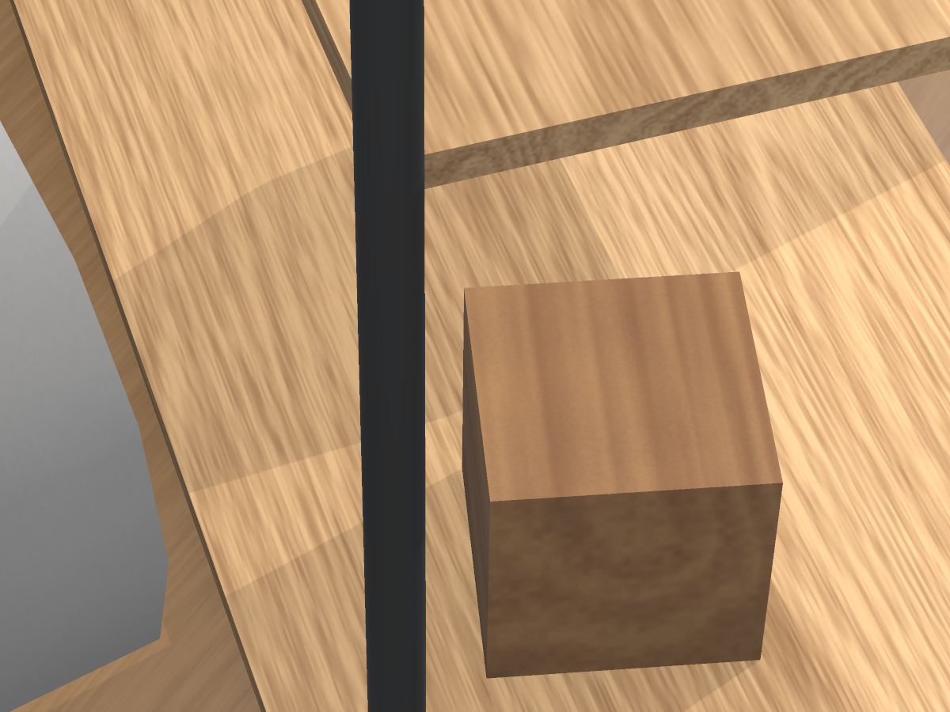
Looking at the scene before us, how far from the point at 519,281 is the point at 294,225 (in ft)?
0.172

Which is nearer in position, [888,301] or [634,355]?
[634,355]

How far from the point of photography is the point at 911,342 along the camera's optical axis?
2.213 ft

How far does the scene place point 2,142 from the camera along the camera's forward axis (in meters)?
0.399

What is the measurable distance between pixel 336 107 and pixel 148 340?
8.2cm

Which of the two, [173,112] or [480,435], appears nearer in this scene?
[480,435]

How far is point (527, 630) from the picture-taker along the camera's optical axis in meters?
0.603

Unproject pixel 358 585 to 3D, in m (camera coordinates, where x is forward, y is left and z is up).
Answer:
(0.629, 0.023, -0.046)

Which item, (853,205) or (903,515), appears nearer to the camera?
(903,515)

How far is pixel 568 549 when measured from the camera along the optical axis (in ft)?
1.922

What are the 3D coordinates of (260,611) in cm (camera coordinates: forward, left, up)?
(62.4, 4.3, -5.1)

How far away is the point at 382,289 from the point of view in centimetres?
39.4

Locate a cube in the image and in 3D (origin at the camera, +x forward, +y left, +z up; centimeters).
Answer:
(617,474), at (57.8, -2.6, -2.2)

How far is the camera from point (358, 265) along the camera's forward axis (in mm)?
395

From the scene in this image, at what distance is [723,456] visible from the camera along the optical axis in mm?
581

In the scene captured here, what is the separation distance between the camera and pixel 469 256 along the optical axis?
0.691 metres

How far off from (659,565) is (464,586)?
5.3cm

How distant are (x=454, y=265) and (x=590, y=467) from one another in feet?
0.393
